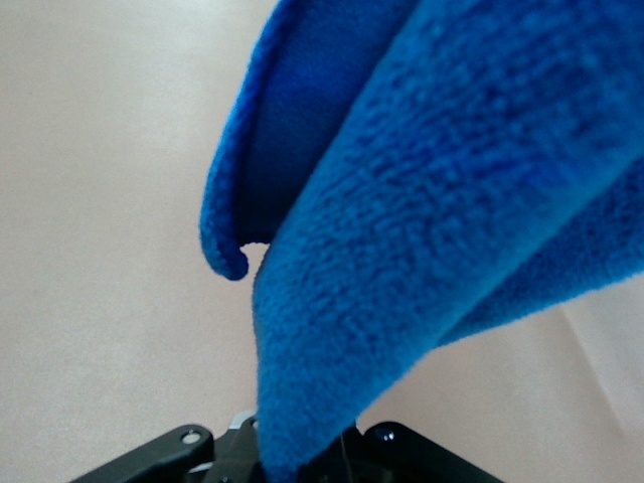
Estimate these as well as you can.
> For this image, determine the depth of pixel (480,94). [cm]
5.3 centimetres
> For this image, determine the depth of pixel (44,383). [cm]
27.5 centimetres
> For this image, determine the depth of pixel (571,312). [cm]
50.5 centimetres
